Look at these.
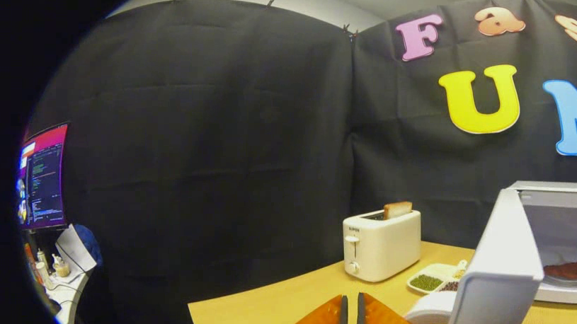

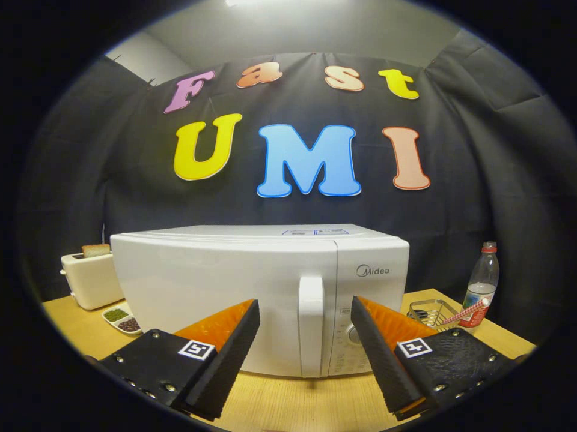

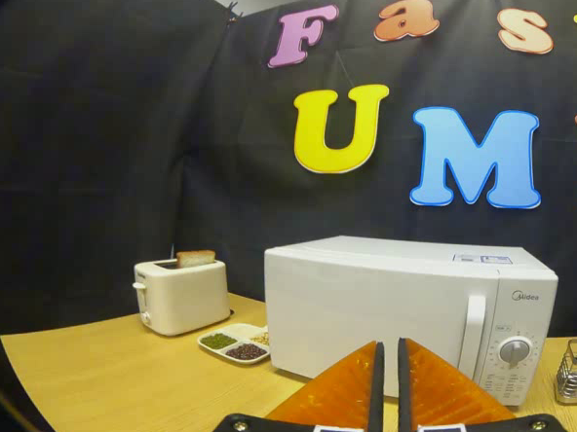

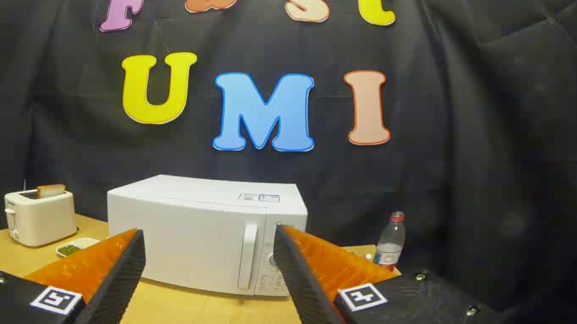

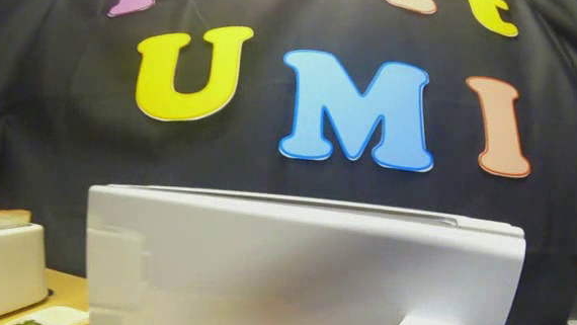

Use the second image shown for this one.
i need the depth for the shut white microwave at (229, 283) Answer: 173 mm
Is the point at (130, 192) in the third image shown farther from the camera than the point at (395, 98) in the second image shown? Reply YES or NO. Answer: YES
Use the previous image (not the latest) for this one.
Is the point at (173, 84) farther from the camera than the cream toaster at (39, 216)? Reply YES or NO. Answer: YES
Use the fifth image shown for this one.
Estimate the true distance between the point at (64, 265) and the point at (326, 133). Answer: 731 mm
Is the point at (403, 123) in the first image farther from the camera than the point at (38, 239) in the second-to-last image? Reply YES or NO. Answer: YES
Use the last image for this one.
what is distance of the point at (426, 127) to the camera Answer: 698 mm
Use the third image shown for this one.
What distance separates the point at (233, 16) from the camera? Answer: 1284 mm
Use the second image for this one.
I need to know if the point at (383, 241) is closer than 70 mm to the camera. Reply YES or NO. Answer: NO
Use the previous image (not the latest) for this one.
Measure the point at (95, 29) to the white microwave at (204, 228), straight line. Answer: 1112 mm
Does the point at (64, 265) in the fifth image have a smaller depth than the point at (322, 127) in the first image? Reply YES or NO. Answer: YES
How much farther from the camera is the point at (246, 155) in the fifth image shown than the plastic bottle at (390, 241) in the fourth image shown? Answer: 161 mm
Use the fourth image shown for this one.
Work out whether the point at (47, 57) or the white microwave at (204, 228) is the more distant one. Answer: the point at (47, 57)
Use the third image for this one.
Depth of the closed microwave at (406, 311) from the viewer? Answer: 347 mm
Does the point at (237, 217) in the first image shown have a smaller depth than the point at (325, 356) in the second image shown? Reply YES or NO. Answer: NO
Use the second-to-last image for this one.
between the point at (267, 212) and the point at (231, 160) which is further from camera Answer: the point at (231, 160)
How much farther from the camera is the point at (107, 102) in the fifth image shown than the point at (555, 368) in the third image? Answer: 432 mm
